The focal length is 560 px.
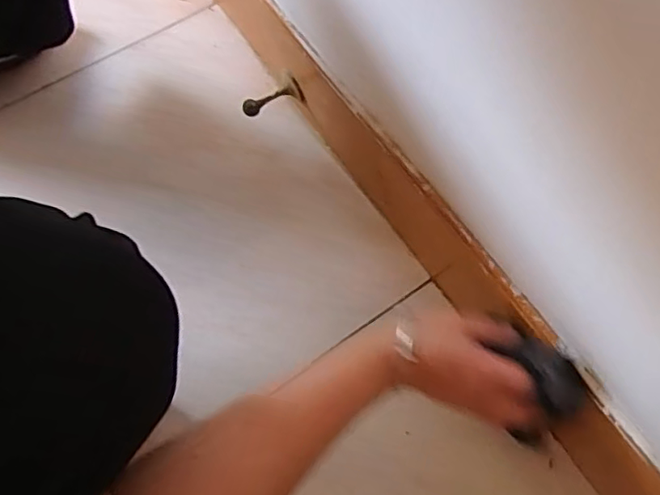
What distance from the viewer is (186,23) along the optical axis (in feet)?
2.571

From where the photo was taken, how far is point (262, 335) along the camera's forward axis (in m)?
0.604

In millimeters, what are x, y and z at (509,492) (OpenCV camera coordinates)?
(169, 229, 514)

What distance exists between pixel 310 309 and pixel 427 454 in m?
0.189

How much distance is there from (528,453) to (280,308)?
29.1cm

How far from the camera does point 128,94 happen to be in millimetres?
758

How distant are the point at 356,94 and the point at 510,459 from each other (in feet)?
1.229

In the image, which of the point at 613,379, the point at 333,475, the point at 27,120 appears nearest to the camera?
the point at 613,379

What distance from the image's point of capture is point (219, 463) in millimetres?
346

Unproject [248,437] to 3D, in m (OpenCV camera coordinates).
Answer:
(-0.047, 0.115, 0.357)

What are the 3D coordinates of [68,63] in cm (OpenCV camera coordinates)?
(-33.4, -24.2, 77.4)

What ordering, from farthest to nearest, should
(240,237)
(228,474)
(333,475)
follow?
(240,237) → (333,475) → (228,474)

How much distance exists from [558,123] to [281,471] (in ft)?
1.033

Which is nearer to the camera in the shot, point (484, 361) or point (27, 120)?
point (484, 361)

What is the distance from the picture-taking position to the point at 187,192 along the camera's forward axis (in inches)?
27.31

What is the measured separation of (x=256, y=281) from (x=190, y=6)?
1.377 ft

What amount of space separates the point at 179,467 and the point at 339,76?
0.351 m

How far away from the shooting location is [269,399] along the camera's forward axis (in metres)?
0.373

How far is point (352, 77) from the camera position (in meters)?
0.506

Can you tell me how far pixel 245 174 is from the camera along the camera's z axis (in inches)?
27.25

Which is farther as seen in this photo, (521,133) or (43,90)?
(43,90)

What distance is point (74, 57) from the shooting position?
77.7 centimetres
